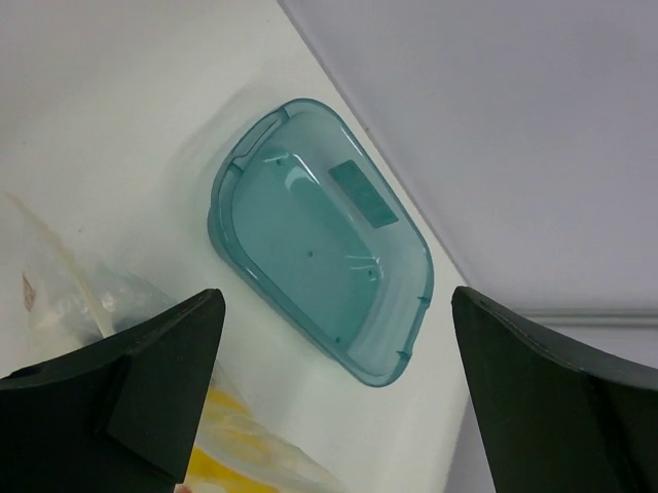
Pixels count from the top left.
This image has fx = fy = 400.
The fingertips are 31.8 centimetres off the table.
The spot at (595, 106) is 32.4 centimetres above the table.
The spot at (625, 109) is 35.4 centimetres above the table.
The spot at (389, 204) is 7.6 centimetres above the table.
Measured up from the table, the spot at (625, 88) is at 36.0 centimetres.
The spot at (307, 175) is 0.0 centimetres above the table.
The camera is 42.4 centimetres above the table.
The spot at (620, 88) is 35.5 centimetres above the table.
